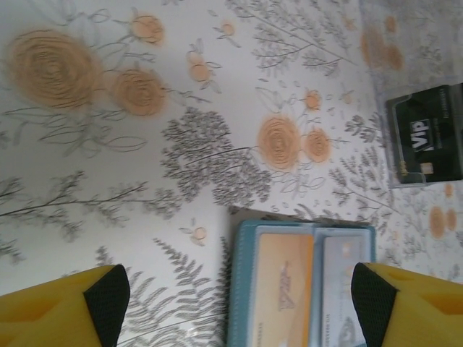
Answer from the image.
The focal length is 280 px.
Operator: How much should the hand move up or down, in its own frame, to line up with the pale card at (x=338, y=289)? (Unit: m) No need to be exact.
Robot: Down by 0.11 m.
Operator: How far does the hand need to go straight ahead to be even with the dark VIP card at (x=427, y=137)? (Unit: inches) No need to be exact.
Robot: 7 in.
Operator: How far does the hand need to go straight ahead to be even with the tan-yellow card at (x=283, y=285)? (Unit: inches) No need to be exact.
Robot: 3 in.
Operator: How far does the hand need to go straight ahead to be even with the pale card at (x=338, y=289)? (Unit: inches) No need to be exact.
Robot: 4 in.
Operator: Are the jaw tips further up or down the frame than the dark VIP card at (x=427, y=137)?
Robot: Down.
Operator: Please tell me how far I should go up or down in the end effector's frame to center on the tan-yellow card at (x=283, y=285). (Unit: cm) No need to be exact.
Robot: Down by 8 cm.
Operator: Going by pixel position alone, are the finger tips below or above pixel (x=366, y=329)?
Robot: Above.
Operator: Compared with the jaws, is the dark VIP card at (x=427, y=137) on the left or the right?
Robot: Right.
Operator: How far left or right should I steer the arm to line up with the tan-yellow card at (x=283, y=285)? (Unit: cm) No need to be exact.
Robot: Right by 3 cm.
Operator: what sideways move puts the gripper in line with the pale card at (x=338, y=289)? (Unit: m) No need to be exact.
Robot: Right by 0.08 m.
